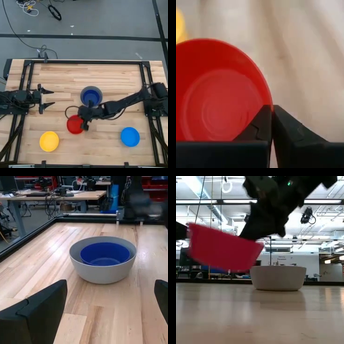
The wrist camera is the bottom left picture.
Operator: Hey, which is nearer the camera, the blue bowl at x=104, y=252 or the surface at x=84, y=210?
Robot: the blue bowl at x=104, y=252
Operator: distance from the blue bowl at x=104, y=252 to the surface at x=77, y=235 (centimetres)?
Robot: around 24.1 centimeters
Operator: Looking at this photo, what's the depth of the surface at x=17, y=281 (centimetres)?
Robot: around 37.0 centimeters
